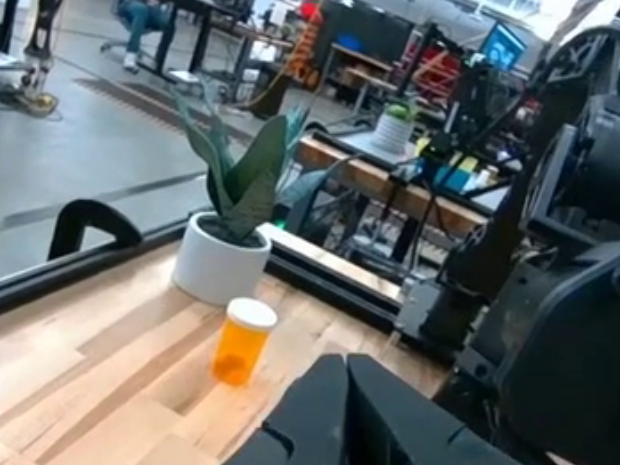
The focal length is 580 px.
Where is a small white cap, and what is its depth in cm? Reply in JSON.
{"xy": [248, 310], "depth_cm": 51.8}
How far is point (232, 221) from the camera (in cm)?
62.9
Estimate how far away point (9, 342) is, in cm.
46.2
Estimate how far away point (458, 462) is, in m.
0.065
